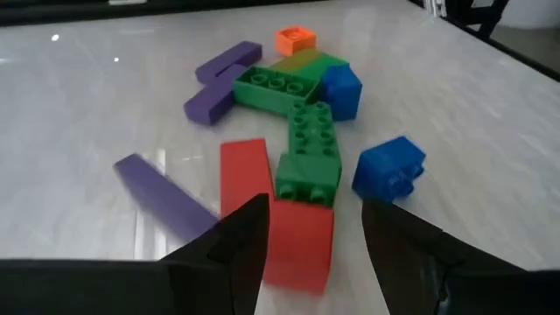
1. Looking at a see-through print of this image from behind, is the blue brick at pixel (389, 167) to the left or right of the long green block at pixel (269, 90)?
left
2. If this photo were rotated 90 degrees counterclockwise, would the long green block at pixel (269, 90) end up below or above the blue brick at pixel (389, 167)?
below
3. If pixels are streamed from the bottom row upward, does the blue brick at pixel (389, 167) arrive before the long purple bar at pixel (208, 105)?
yes
